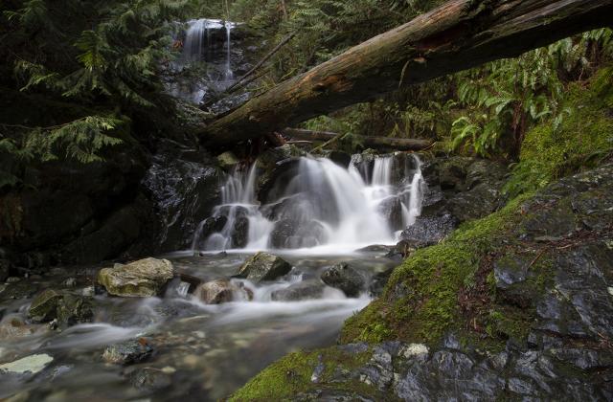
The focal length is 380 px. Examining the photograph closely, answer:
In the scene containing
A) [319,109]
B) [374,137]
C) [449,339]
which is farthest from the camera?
[374,137]

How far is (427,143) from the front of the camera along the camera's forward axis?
11102mm

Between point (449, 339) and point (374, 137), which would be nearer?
point (449, 339)

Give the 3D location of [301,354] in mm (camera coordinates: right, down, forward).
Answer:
(-31, 919, 2268)

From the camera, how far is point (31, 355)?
3.66m

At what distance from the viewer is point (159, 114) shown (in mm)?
7875

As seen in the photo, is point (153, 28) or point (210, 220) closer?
point (153, 28)

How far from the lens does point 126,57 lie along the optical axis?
5.56 m

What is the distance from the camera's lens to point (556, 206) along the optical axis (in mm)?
3064

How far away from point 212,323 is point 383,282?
7.42ft

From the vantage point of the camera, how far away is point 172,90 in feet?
46.5

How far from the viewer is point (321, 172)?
1019 centimetres

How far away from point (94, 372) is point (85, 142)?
8.81ft

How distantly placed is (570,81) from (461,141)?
9.36ft

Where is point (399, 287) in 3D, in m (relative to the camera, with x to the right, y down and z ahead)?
(0.65, 0.60, 2.64)

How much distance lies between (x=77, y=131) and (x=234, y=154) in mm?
5373

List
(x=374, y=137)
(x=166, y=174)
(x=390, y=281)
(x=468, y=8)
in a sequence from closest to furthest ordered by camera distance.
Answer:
1. (x=390, y=281)
2. (x=468, y=8)
3. (x=166, y=174)
4. (x=374, y=137)

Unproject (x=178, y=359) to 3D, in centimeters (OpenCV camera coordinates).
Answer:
(-117, 145, 347)

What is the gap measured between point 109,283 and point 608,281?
530cm

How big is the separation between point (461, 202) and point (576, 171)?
349 cm

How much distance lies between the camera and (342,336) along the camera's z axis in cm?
266

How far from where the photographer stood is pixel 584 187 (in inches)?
127

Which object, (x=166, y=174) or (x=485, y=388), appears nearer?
(x=485, y=388)
